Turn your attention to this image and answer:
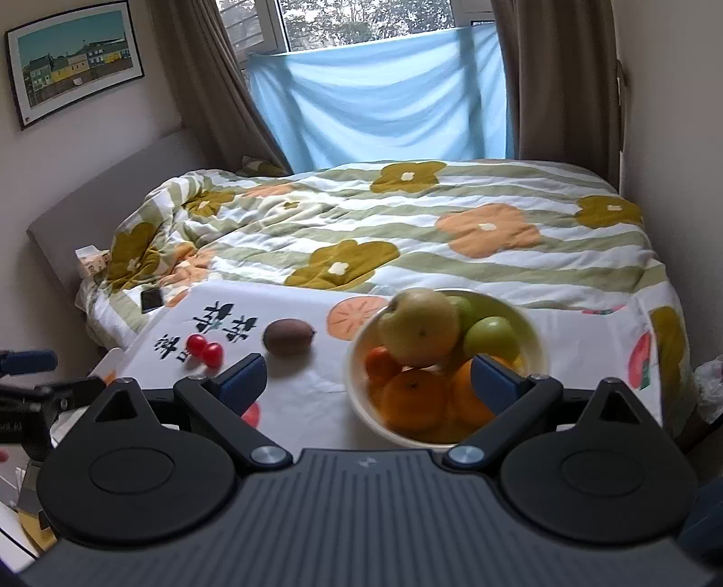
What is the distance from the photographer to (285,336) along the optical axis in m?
0.389

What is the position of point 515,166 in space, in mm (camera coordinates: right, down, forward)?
(555, -416, 1113)

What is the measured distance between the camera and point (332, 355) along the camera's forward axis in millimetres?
388

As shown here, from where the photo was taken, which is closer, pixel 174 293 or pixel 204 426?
pixel 204 426

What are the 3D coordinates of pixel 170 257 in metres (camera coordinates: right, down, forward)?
(-0.706, -0.079, 1.068)

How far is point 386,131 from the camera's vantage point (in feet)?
5.162

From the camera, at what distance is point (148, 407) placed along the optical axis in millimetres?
66

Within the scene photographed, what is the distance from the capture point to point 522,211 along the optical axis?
906 millimetres

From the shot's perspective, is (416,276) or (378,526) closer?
(378,526)

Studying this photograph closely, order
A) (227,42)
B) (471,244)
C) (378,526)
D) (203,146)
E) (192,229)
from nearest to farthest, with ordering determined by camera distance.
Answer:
(378,526) < (471,244) < (192,229) < (227,42) < (203,146)

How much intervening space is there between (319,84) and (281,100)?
0.248 metres

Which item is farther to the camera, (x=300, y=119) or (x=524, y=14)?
(x=300, y=119)

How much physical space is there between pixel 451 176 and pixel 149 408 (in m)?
1.216

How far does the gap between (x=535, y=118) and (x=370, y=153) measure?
85.0cm

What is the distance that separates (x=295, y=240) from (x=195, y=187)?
2.125 feet

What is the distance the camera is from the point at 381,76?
55.52 inches

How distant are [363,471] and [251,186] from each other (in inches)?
62.40

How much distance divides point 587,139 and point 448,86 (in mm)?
683

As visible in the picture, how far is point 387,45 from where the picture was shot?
4.268 ft

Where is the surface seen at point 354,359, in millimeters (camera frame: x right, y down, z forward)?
(-12, 82, 338)

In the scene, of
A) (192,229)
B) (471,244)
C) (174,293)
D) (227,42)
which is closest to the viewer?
(471,244)

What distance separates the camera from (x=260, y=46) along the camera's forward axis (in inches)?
56.31

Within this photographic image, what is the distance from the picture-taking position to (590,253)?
68.8 cm
